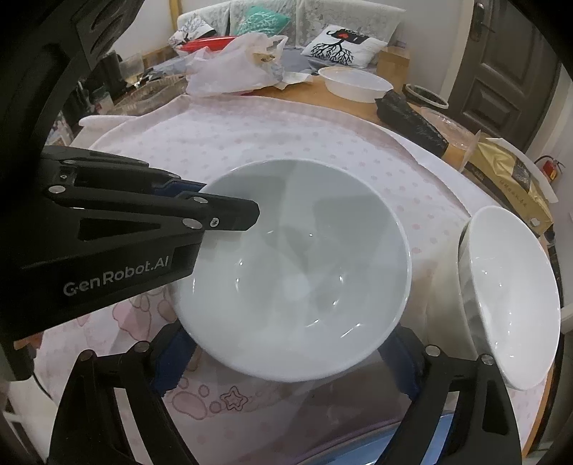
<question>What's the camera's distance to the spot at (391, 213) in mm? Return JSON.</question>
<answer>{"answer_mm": 107}</answer>
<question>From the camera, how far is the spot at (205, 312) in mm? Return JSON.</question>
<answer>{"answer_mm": 96}</answer>
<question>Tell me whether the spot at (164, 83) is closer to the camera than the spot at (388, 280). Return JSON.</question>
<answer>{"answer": false}</answer>
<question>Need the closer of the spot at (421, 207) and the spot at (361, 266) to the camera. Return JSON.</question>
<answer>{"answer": "spot at (361, 266)"}</answer>
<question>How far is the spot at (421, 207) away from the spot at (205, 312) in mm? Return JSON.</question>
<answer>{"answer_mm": 208}</answer>
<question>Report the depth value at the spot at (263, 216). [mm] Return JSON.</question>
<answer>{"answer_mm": 146}</answer>
